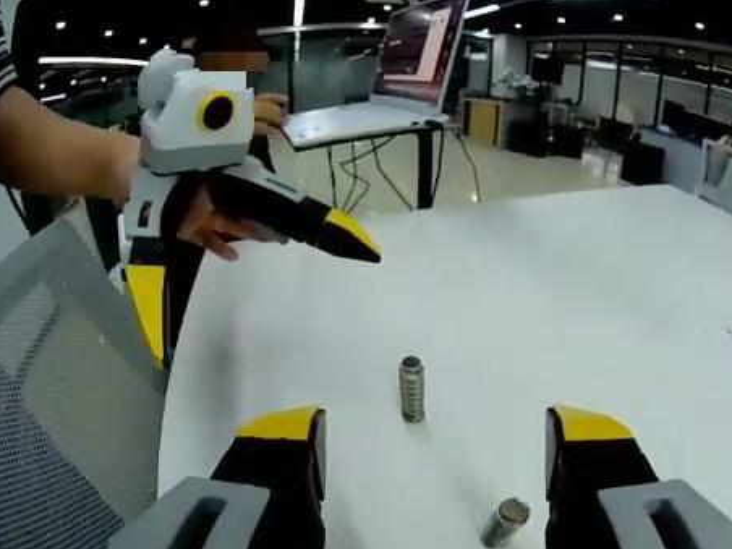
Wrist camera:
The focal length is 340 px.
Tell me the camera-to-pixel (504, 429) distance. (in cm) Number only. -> 21.0
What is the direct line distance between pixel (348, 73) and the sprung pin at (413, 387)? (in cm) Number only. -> 529.2
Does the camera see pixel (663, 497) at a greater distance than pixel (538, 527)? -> no
